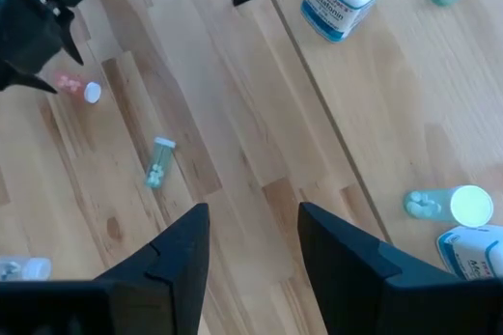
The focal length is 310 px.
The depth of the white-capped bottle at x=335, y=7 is 235 mm.
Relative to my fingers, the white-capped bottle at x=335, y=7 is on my right.
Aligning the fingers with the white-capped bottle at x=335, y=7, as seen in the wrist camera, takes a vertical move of 82 mm up.
